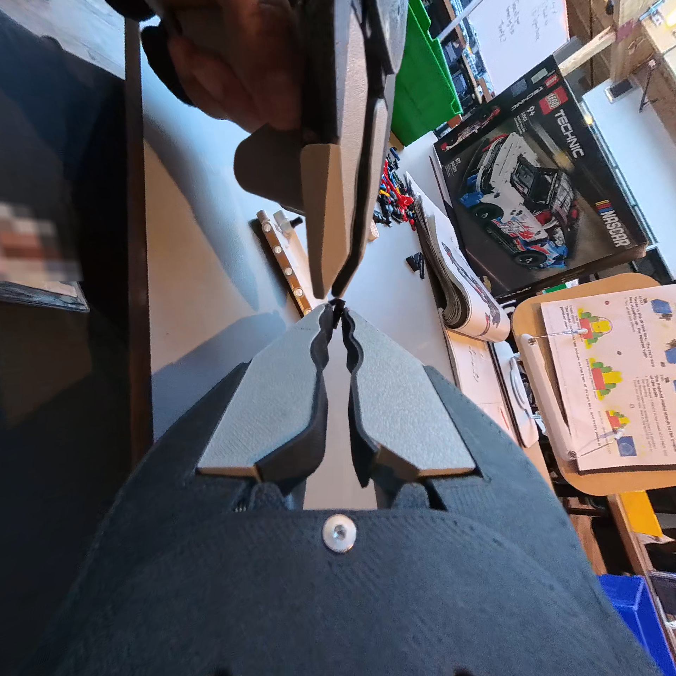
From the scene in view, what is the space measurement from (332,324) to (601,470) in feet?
1.92

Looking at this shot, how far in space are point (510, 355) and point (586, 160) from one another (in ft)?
1.33

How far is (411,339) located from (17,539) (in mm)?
306

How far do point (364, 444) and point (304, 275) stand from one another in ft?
0.53

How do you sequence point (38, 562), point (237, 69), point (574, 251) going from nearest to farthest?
point (38, 562) → point (237, 69) → point (574, 251)

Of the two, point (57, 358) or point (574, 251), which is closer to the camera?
point (57, 358)

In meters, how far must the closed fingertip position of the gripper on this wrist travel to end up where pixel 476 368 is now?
0.38

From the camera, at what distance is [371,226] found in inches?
12.33

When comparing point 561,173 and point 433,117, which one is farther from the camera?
point 561,173

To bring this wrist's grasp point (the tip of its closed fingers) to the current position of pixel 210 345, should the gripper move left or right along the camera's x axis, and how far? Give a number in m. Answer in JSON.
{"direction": "left", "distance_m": 0.067}

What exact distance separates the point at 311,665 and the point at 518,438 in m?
0.63

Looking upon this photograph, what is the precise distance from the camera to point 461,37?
2389 millimetres

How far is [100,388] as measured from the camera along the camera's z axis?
12.1cm

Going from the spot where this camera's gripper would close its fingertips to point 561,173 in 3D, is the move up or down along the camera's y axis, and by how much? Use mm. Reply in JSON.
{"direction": "up", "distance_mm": 308}

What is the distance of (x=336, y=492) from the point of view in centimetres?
18.2

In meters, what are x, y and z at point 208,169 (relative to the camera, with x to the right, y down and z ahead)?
(-0.083, -0.108, 0.183)

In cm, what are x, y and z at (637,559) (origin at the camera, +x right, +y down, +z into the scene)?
(131.2, 97.2, 124.4)

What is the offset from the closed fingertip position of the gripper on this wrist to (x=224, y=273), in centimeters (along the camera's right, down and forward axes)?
(-6.7, -2.5, 1.6)

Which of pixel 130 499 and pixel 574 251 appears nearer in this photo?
pixel 130 499

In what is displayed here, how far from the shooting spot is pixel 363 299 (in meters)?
0.27

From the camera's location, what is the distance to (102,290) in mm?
128

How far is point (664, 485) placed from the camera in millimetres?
445

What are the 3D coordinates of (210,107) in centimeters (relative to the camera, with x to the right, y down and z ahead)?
(-6.7, -12.0, 14.8)

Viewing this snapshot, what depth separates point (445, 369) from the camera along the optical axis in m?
0.37

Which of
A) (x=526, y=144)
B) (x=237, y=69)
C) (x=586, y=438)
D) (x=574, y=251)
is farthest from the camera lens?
(x=526, y=144)

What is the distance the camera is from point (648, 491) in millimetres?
2524

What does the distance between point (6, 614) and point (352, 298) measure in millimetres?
242
